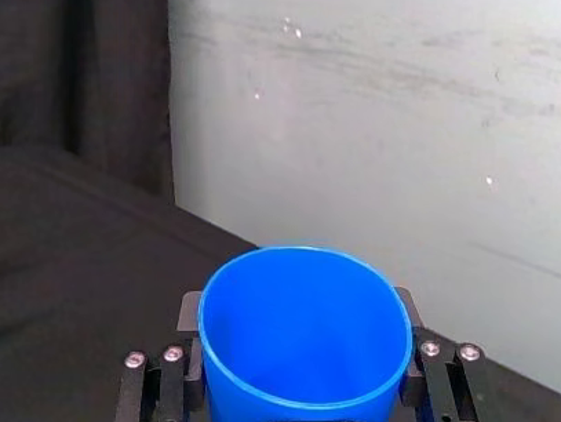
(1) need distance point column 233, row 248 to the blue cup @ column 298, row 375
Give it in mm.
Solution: 376
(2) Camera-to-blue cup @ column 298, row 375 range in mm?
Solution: 200
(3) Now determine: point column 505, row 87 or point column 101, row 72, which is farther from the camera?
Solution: point column 101, row 72
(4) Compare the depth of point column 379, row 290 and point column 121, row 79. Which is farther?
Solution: point column 121, row 79
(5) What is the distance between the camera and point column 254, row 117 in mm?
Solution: 910
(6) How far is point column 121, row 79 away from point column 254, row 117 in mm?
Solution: 226
